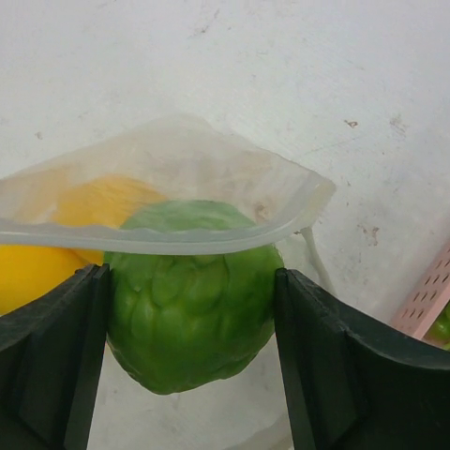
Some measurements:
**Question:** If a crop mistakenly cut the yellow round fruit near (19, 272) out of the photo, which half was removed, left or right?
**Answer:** left

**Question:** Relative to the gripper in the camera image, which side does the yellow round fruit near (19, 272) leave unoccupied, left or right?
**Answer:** right

